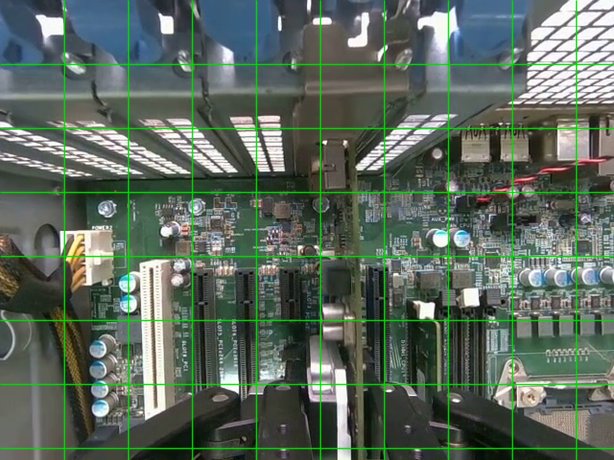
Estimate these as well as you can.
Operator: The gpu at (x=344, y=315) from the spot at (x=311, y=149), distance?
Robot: 5.3 cm
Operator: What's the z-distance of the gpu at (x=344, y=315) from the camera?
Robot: 11.7 cm
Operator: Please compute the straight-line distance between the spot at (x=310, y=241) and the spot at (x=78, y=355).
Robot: 11.6 cm
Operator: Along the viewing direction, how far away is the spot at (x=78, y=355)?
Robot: 16.6 cm
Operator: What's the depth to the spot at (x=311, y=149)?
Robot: 11.8 cm
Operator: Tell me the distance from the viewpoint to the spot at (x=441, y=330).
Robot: 17.8 cm
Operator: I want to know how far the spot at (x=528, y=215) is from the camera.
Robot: 17.3 cm
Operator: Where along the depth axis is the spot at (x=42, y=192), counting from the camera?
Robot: 15.7 cm
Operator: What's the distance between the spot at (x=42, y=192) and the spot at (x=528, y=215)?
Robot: 21.4 cm
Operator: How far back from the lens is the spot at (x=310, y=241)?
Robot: 18.0 cm
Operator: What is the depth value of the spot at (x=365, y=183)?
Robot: 18.1 cm
